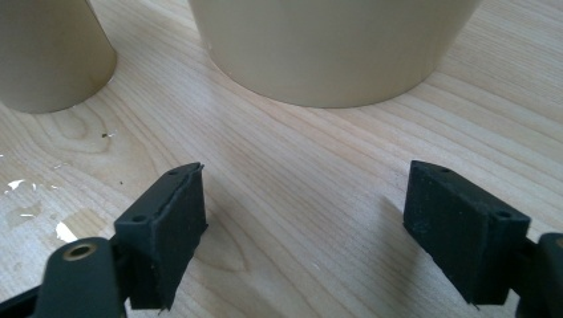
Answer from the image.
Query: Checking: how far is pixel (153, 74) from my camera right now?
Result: It's roughly 0.14m from the lens.
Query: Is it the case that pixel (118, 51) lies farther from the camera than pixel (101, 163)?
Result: Yes.
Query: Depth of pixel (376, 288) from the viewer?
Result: 0.09m from the camera.
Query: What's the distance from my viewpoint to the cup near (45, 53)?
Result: Around 0.11m.
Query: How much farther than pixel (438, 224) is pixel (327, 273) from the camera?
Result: About 0.02m further away.
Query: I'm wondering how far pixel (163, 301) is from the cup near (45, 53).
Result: Roughly 0.11m.
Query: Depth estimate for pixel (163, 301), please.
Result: I'd say 0.06m.
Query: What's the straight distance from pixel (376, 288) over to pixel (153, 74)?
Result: Somewhere around 0.14m.
